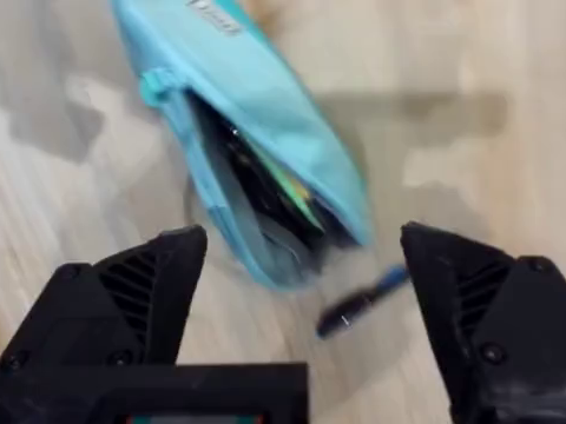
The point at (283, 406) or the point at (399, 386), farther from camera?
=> The point at (399, 386), I'd say.
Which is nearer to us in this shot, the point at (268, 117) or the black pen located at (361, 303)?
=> The point at (268, 117), by the look of it.
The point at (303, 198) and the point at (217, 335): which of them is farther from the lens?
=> It's the point at (217, 335).
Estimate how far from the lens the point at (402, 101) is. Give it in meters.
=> 0.314m from the camera.
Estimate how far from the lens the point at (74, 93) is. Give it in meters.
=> It's 0.337m away.
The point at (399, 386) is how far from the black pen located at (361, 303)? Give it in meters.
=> ~0.091m
